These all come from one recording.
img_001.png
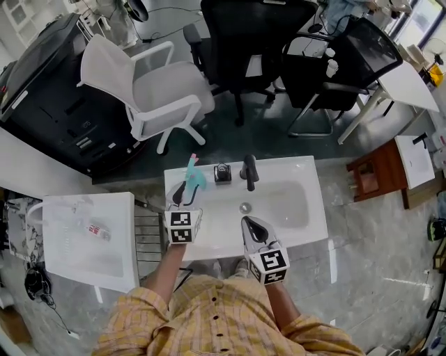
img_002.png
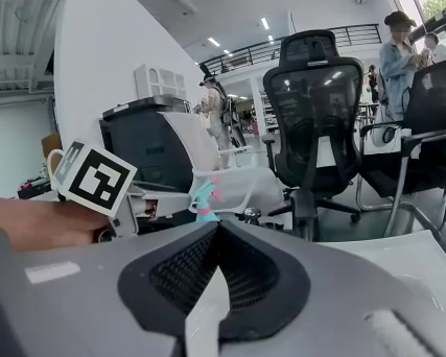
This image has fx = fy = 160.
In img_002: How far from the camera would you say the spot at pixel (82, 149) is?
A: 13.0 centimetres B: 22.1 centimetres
A
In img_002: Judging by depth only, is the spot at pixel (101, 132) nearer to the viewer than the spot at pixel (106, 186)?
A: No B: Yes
A
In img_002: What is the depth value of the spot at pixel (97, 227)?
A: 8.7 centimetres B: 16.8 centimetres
B
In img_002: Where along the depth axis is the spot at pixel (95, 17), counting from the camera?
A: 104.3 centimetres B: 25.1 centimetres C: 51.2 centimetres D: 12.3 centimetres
A
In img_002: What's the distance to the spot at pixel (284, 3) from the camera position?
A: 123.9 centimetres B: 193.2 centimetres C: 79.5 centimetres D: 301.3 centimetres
D
